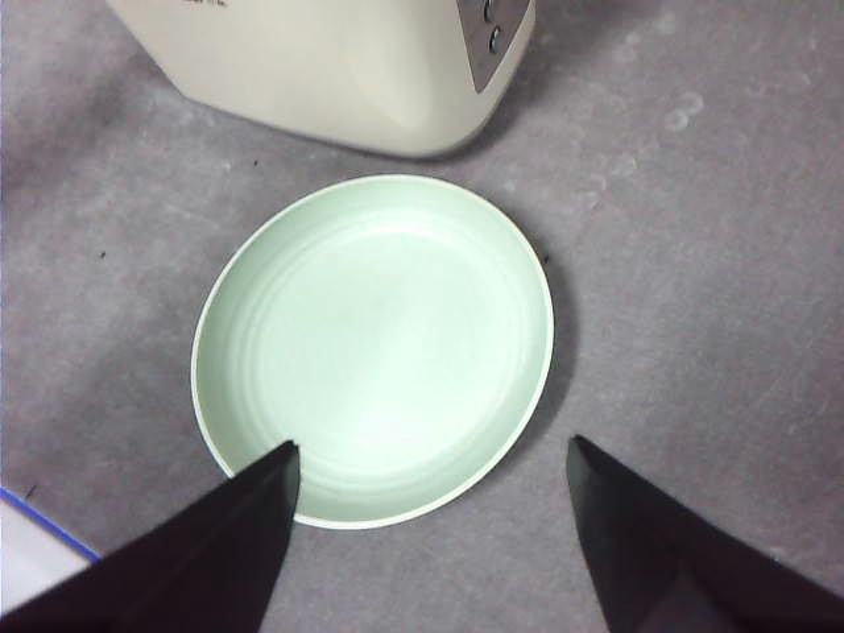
1. which direction should the gripper slide sideways so it gets farther from the plate at x=376, y=329?
right
2. To be placed on the toaster, does the plate at x=376, y=329 have to go down or up in the frame?
up
3. is the toaster on the right or left of the robot hand in this shot?
left
